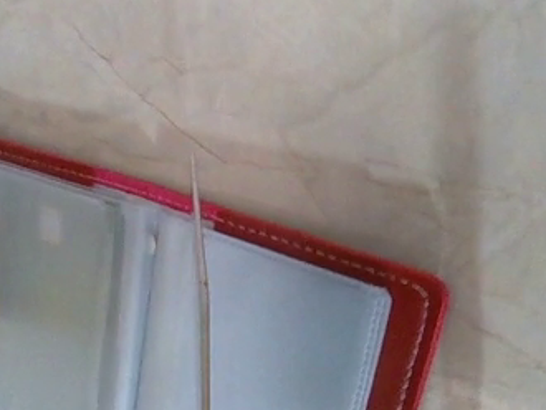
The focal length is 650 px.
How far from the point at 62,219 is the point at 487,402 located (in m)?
0.120

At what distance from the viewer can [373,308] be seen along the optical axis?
145mm

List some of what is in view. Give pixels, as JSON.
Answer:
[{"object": "thin pale credit card", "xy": [202, 303]}]

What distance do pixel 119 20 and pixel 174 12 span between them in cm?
1.8

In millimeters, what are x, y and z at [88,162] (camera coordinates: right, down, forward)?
(-54, -12, 185)

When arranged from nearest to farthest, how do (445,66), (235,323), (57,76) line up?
(445,66)
(235,323)
(57,76)

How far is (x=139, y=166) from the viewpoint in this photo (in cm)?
17.8

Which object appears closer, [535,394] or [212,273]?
[535,394]

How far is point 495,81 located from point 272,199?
0.056 meters

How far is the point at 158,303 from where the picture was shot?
0.566 feet

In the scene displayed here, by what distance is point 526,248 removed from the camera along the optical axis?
0.453 feet

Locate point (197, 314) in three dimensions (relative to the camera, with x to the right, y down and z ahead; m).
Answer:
(-0.020, 0.028, 0.166)

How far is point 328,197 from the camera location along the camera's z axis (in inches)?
6.11

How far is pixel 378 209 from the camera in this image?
0.150m

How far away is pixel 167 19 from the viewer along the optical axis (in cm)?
16.7

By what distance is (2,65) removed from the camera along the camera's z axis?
0.195 m

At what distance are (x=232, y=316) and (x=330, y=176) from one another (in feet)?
0.140
